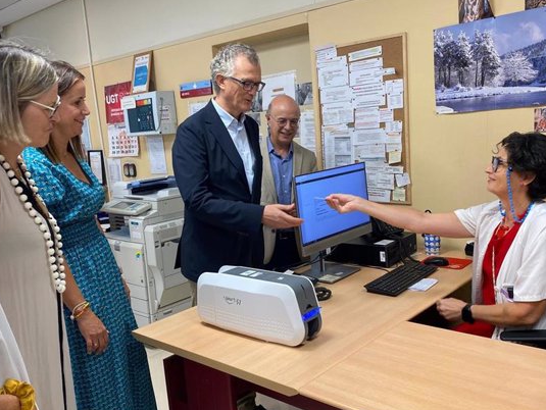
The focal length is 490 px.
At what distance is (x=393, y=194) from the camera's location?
9.36 ft

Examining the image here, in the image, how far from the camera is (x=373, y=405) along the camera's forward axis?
1199 millimetres

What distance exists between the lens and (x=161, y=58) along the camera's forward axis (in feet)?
13.1

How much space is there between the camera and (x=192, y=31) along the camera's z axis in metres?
3.72

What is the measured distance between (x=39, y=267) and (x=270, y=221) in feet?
2.97

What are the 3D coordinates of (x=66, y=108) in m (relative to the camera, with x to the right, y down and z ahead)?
(-0.71, -0.33, 1.67)

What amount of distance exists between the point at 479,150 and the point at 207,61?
205 centimetres

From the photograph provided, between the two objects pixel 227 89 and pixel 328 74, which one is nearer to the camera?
pixel 227 89

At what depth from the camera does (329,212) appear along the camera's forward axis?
7.35 ft

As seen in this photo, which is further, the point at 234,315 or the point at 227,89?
the point at 227,89

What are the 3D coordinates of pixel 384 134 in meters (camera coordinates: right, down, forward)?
(0.63, -0.40, 2.82)

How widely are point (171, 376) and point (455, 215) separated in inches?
54.4

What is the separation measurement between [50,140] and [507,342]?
1647mm

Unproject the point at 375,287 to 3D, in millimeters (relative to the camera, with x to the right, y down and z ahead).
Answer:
(417, 337, 2029)

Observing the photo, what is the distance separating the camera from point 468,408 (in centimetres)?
117

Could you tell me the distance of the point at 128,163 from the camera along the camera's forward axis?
4554 mm

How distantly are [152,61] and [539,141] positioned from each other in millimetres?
3104

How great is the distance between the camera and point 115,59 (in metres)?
4.35

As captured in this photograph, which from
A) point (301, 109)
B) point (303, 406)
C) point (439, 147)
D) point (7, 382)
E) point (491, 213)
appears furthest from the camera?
point (301, 109)

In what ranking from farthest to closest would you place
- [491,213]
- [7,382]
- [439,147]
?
[439,147], [491,213], [7,382]

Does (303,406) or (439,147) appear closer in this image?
(303,406)

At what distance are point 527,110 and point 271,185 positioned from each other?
1.32m

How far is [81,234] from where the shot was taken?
1677mm
